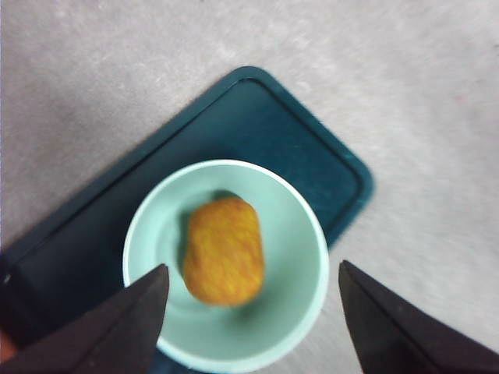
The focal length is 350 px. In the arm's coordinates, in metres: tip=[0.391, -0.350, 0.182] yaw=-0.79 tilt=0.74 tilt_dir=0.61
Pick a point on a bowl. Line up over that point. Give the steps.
Bowl: at (236, 339)
Going straight down, the gripper lands at: (231, 295)
Error right in the image: about 0.005 m
Error up in the image: about -0.025 m
Image right, in the arm's axes = (cos(yaw), sin(yaw)) = (cos(-0.79), sin(-0.79)) = (0.704, -0.710)
Image up, in the arm's axes = (-sin(yaw), cos(yaw)) = (0.710, 0.704)
Move = error right * image right + error up * image up = 0.005 * (0.704, -0.710) + (-0.025) * (0.710, 0.704) = (-0.014, -0.021) m
New position = tip + move = (0.391, -0.350) + (-0.014, -0.021) = (0.377, -0.371) m
Length of the move = sqrt((-0.014)^2 + (-0.021)^2) = 0.025 m
Already lined up (within 0.02 m)? 0.025 >= 0.02, so no
